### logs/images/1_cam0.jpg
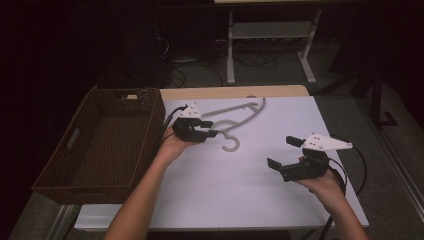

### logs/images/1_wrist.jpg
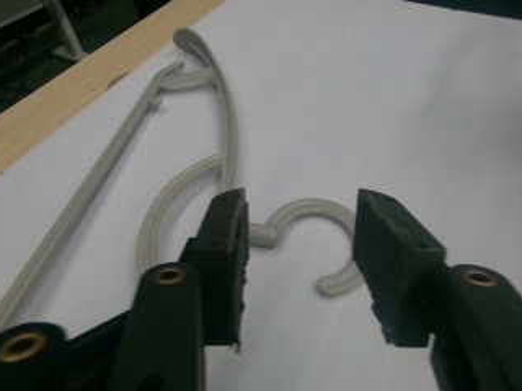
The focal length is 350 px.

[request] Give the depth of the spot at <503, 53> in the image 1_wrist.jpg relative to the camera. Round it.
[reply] 13 inches
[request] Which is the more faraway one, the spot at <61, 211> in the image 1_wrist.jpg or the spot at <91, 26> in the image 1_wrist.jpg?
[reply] the spot at <91, 26> in the image 1_wrist.jpg
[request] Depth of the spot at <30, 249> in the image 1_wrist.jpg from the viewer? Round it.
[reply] 9 inches
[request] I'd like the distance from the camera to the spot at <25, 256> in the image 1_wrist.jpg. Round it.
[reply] 8 inches
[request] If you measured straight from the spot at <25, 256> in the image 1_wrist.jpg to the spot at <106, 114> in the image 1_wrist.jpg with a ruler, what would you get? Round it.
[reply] 5 inches
